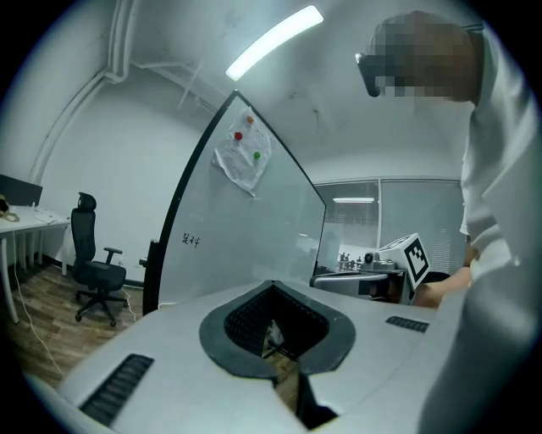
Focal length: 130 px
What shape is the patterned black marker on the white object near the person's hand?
Roughly square
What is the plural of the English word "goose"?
Geese
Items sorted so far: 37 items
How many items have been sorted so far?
37 items
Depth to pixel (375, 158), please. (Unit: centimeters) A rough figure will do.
157cm
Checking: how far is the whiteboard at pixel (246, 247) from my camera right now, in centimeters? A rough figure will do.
47cm
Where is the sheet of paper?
The sheet of paper is on the upper part of the whiteboard.
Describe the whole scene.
A fisheye view shows a room with a large whiteboard standing in the middle and a person in a white top on the right. On the left there is a black office chair by a white desk on a wood-look floor. A bright light hangs overhead, and pale walls with pipes are in the background.
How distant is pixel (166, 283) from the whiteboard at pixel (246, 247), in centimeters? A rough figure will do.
29cm
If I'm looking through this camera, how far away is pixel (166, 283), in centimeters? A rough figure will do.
26cm
